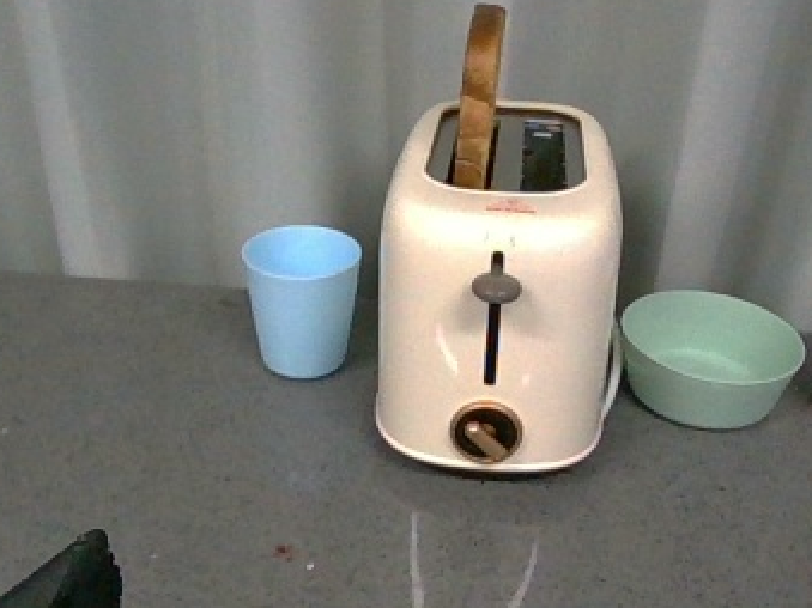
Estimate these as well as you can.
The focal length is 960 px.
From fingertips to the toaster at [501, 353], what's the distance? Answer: 396 mm.
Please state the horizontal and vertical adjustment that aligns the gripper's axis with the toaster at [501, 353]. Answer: 32 mm right, 172 mm down.
